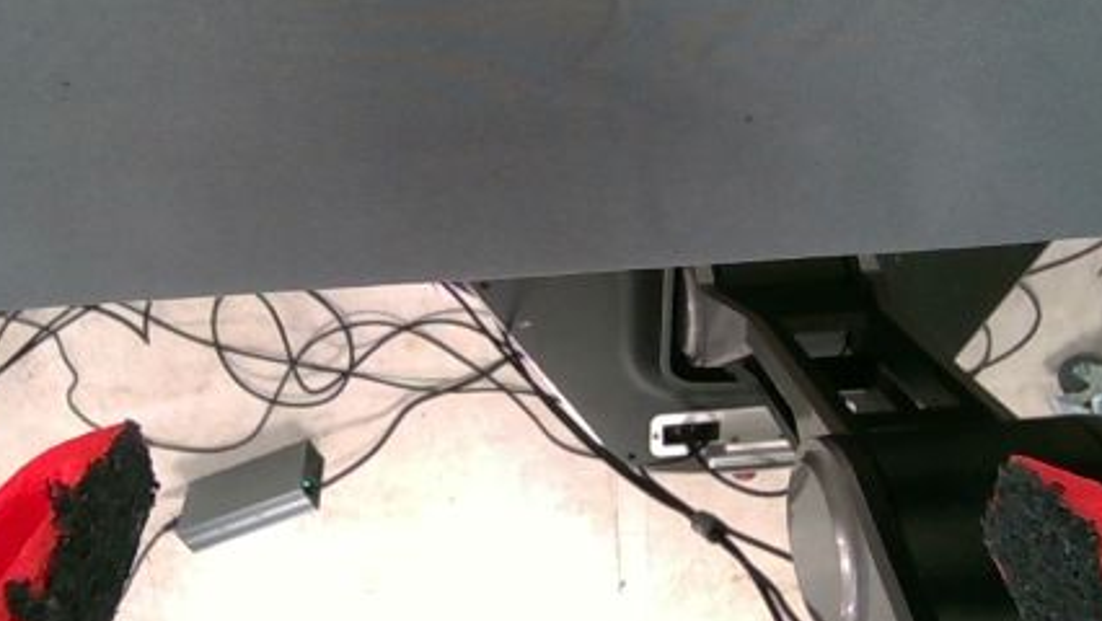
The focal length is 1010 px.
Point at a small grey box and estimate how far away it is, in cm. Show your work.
Position in the image: (270, 487)
Edge pixels: (176, 521), (322, 470)
Apparent span = sqrt((322 - 176)^2 + (521 - 470)^2) = 155 px
Real span ≈ 22.4 cm
Distance from the camera = focal length * real span / apparent span = 1010 * 22.4 / 155 = 146.0 cm
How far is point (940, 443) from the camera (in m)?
0.554
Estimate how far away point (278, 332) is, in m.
1.336
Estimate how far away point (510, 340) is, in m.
0.998
